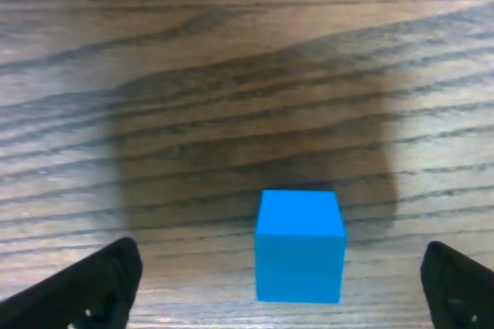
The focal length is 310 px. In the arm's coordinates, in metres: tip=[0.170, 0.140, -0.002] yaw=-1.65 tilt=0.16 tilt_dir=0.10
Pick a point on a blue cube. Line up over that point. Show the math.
Blue cube: at (300, 244)
Going straight down, the gripper lands at: (280, 257)
Offset right in the picture ~ 0.006 m
Offset up in the picture ~ 0.014 m
Picture right, in the arm's axes = (cos(yaw), sin(yaw)) = (cos(-1.65), sin(-1.65)) = (-0.079, -0.997)
Picture up, in the arm's axes = (-sin(yaw), cos(yaw)) = (0.997, -0.079)
Move = offset right * picture right + offset up * picture up = 0.006 * (-0.079, -0.997) + 0.014 * (0.997, -0.079) = (0.013, -0.007) m
Target = tip + move = (0.170, 0.140) + (0.013, -0.007) = (0.183, 0.133) m
Length of the move = sqrt(0.013**2 + (-0.007)**2) = 0.015 m
Lined up before moving (within 0.02 m)? 0.015 < 0.02, so yes
